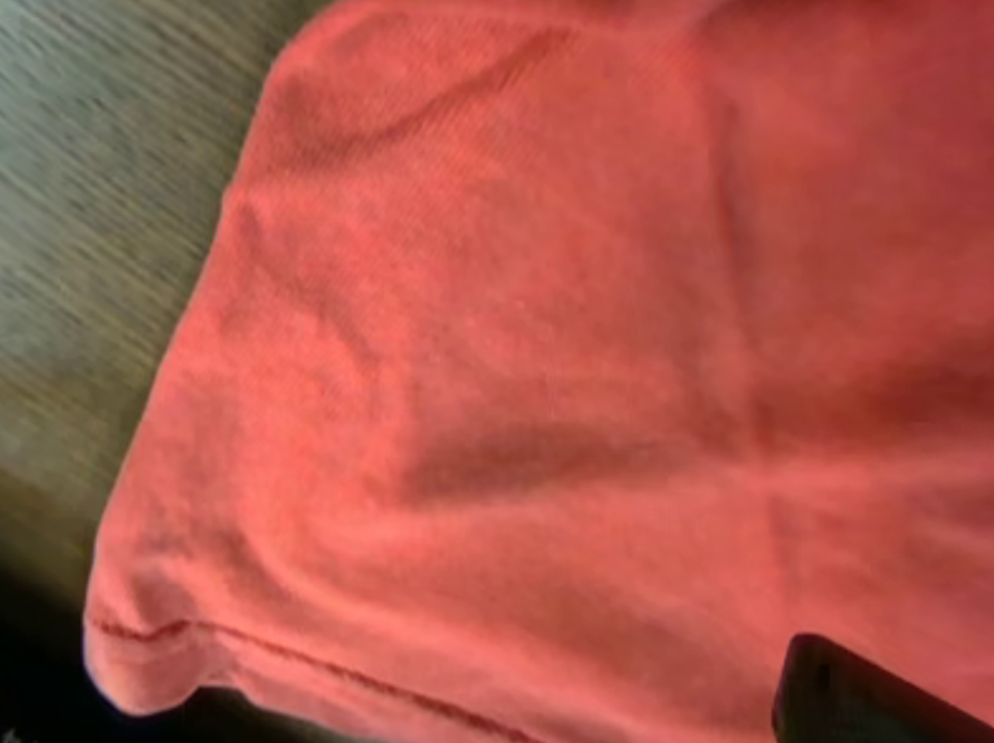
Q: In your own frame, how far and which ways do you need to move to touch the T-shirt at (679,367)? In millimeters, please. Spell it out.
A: Right thirty-nine millimetres, up twenty-eight millimetres, forward twenty-seven millimetres
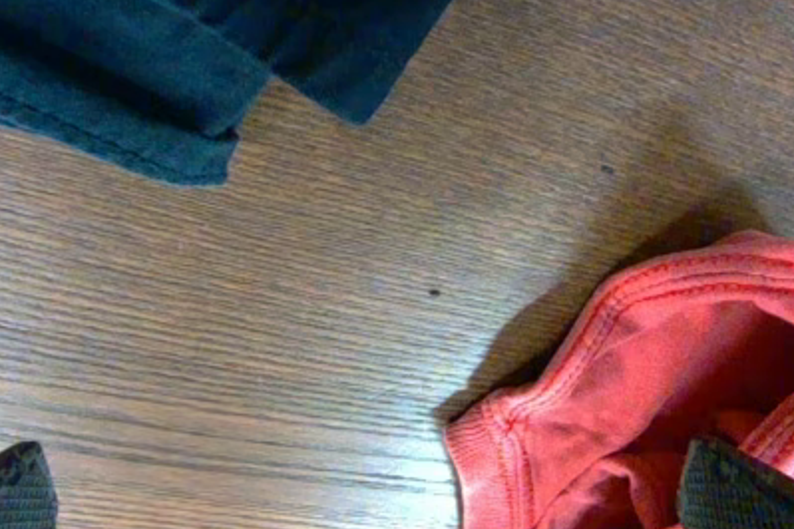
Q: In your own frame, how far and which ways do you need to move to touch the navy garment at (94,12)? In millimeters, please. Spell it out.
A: Left forty-three millimetres, up sixty-one millimetres, forward thirty-five millimetres
